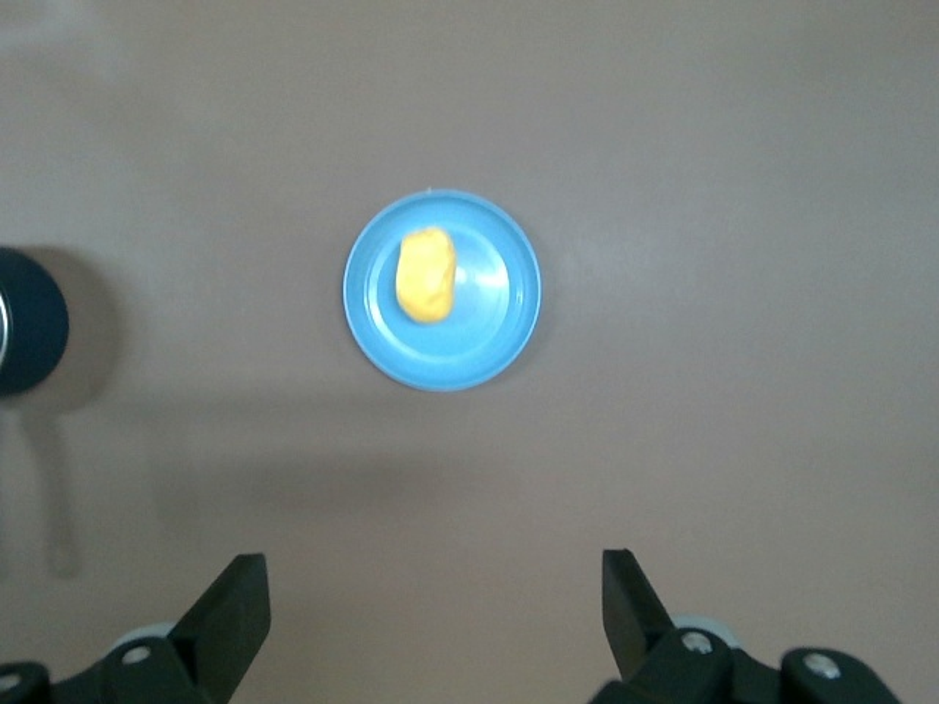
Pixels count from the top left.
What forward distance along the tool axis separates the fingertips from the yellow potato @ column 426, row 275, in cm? That'd be 39.6 centimetres.
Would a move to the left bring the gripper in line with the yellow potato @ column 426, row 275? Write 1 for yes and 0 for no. 1
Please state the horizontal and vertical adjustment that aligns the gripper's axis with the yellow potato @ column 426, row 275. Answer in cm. It's 3.1 centimetres left and 9.1 centimetres up in the gripper's frame.
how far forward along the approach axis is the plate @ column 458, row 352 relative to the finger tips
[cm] Around 42.8 centimetres forward.
